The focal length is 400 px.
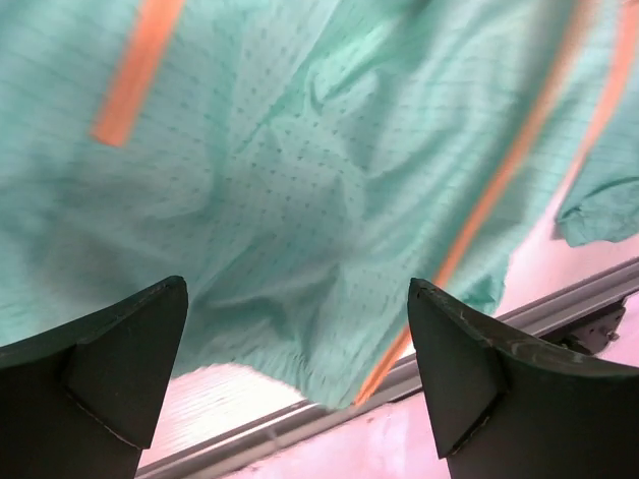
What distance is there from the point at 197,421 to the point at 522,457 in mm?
229

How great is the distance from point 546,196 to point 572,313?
0.189m

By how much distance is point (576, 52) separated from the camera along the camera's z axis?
0.231 m

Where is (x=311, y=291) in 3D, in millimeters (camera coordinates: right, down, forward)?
(-5, 31, 236)

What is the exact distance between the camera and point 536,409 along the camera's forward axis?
6.4 centimetres

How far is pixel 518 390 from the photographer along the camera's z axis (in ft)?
0.229

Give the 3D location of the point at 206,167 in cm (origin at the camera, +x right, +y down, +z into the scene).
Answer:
(-4.9, -3.1, 17.1)

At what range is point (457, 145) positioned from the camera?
0.223 meters

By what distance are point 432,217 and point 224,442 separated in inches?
8.27

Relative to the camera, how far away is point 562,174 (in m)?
0.276

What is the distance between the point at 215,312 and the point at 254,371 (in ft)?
0.198

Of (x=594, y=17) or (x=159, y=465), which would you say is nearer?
(x=594, y=17)

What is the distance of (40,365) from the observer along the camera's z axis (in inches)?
2.74

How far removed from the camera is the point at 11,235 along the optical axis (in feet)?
0.500

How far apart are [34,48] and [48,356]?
0.108 meters

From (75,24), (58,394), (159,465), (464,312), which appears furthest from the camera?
(159,465)

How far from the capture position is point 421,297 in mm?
130

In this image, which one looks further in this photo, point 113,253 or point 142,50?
point 113,253

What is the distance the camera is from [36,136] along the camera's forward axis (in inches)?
5.51

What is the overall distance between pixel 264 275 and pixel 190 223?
0.050m

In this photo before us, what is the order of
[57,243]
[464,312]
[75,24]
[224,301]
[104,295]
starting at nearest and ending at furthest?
1. [464,312]
2. [75,24]
3. [57,243]
4. [104,295]
5. [224,301]

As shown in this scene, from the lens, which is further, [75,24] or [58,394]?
[75,24]

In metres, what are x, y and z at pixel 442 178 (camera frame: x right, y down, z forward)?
(0.070, -0.035, 0.230)
